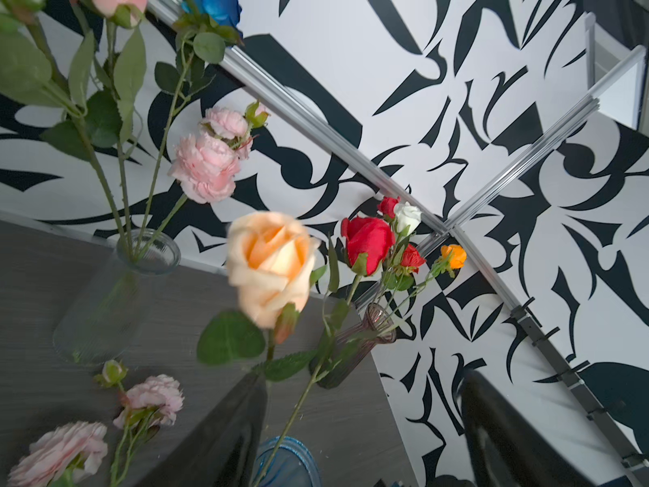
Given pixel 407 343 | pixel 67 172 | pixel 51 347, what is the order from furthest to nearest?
pixel 407 343, pixel 67 172, pixel 51 347

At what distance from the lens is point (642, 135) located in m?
0.564

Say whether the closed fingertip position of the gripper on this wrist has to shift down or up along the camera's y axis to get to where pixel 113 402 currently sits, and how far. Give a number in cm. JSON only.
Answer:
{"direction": "down", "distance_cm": 16.0}

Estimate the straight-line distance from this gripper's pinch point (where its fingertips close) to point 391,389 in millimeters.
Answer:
909

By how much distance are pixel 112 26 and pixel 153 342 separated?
0.433m

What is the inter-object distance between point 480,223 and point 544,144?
0.900 ft

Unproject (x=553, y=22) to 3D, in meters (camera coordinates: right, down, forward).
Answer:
(0.476, -0.430, 0.489)

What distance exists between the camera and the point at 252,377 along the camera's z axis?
0.093 meters

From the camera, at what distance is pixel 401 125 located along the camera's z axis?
1.913ft

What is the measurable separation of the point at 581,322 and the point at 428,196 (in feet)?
1.534

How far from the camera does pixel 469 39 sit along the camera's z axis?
48.1 centimetres

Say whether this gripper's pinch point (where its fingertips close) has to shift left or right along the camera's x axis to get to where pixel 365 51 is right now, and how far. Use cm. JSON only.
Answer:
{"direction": "right", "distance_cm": 6.3}

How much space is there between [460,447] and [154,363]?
0.736 meters

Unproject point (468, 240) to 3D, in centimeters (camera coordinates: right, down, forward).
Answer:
(45.9, -1.1, 80.6)

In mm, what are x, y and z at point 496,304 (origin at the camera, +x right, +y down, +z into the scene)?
(487, 159, 715)

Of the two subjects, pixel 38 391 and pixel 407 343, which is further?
pixel 407 343

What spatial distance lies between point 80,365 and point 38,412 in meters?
0.058

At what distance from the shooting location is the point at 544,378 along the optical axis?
1.960 ft

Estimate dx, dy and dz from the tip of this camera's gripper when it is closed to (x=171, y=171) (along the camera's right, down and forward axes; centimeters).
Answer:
(-17.8, -12.3, 23.0)

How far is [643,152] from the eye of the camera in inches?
21.82

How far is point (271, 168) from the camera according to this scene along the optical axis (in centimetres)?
59.0

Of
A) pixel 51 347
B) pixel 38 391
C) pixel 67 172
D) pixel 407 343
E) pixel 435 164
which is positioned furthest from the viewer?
pixel 407 343

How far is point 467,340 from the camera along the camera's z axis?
0.749 meters

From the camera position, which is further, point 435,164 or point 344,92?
point 435,164

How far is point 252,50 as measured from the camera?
1.411 feet

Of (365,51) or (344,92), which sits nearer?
(365,51)

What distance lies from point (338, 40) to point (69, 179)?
0.498 m
